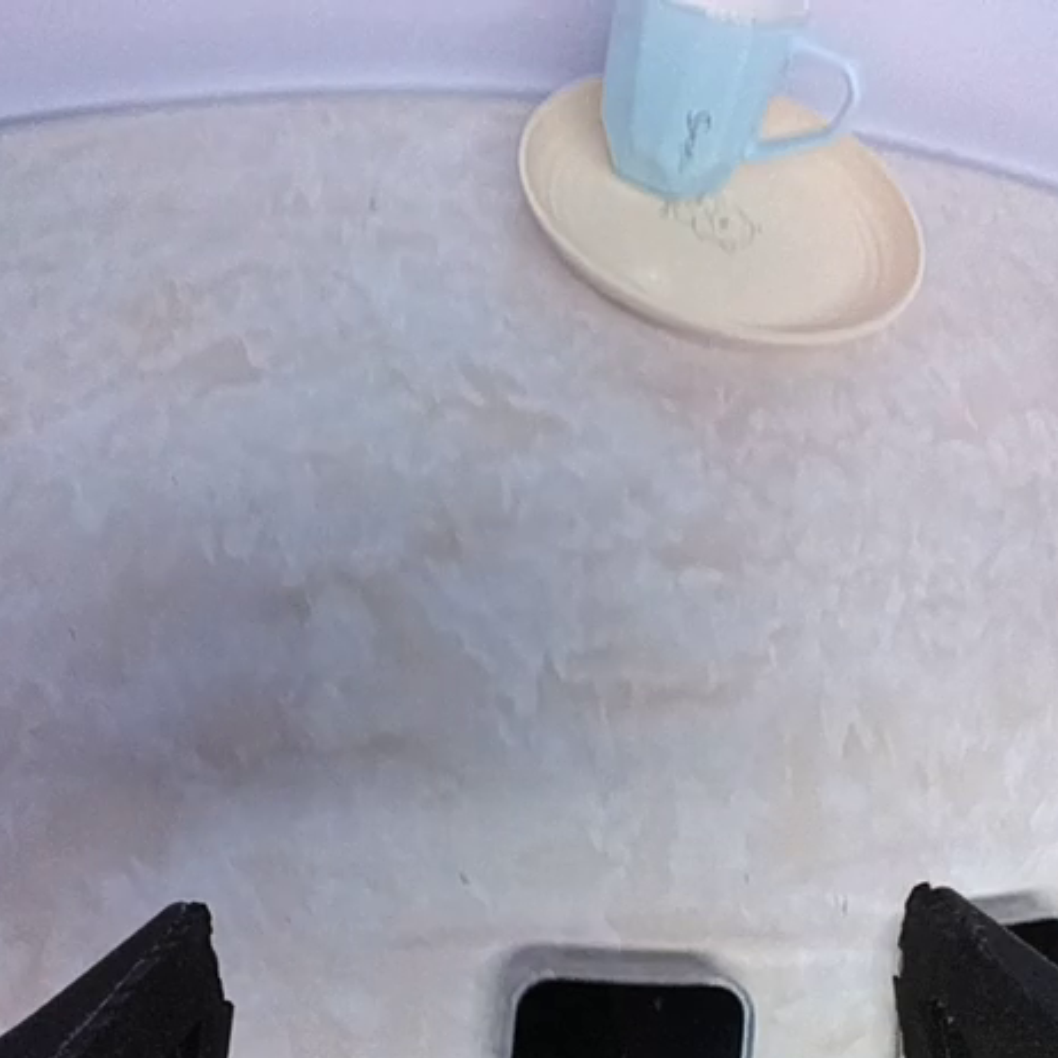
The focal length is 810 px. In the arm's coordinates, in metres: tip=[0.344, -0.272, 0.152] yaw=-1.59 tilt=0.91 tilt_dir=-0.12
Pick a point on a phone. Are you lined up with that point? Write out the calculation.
Phone: pixel (589, 1040)
Spot straight below the gripper: (495, 930)
Gap right in the image ≈ 0.026 m
Gap up in the image ≈ -0.035 m
Image right, in the arm's axes = (cos(yaw), sin(yaw)) = (cos(-1.59), sin(-1.59)) = (-0.019, -1.000)
Image up, in the arm's axes = (-sin(yaw), cos(yaw)) = (1.000, -0.019)
Move = gap right * image right + gap up * image up = 0.026 * (-0.019, -1.000) + (-0.035) * (1.000, -0.019) = (-0.035, -0.025) m
Goal = tip + move = (0.344, -0.272) + (-0.035, -0.025) = (0.309, -0.297) m
Distance to move = sqrt((-0.035)^2 + (-0.025)^2) = 0.043 m
Lined up (within 0.02 m)? 0.043 >= 0.02, so no
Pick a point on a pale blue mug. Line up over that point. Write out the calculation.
Pale blue mug: pixel (692, 74)
Spot straight below the gripper: (495, 930)
Gap right in the image ≈ 0.070 m
Gap up in the image ≈ 0.306 m
Image right, in the arm's axes = (cos(yaw), sin(yaw)) = (cos(-1.59), sin(-1.59)) = (-0.019, -1.000)
Image up, in the arm's axes = (-sin(yaw), cos(yaw)) = (1.000, -0.019)
Move = gap right * image right + gap up * image up = 0.070 * (-0.019, -1.000) + 0.306 * (1.000, -0.019) = (0.305, -0.076) m
Goal = tip + move = (0.344, -0.272) + (0.305, -0.076) = (0.649, -0.348) m
Distance to move = sqrt(0.305^2 + (-0.076)^2) = 0.314 m
Lined up before moving (within 0.02 m)? 0.314 >= 0.02, so no
